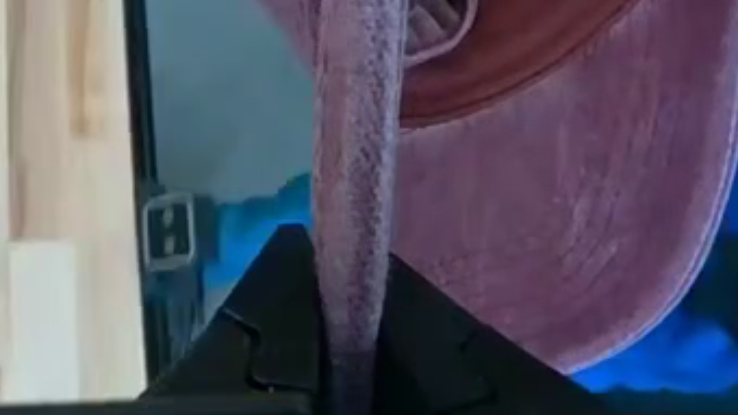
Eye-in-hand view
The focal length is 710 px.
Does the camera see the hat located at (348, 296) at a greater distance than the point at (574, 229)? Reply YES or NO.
NO
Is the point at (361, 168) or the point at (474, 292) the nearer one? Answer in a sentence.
Between the point at (361, 168) and the point at (474, 292), the one closer to the camera is the point at (361, 168).
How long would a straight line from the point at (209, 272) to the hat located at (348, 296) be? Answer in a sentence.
In the real scene, the point at (209, 272) and the hat located at (348, 296) are separated by 402 millimetres, point to point.
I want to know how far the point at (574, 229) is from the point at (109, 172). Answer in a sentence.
From the point at (574, 229) to the point at (109, 172) it is 370 millimetres.
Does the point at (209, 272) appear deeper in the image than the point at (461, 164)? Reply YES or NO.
YES
